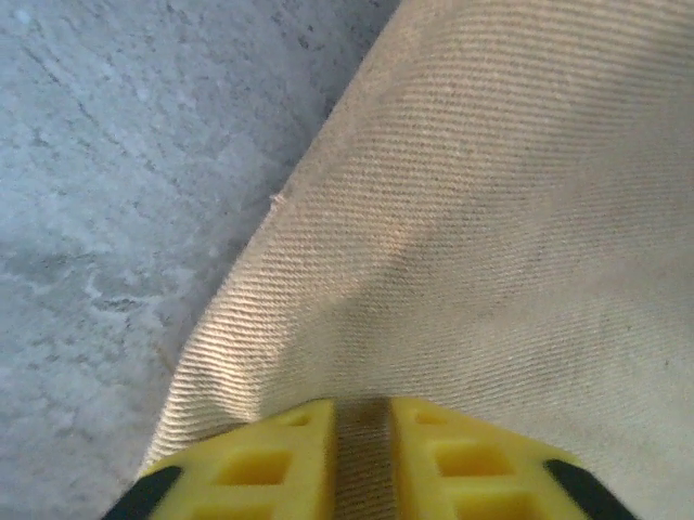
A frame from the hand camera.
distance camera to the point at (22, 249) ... 7 cm
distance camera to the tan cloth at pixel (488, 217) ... 11 cm
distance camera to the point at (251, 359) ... 9 cm
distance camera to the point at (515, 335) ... 12 cm
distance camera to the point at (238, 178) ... 9 cm
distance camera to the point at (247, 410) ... 9 cm
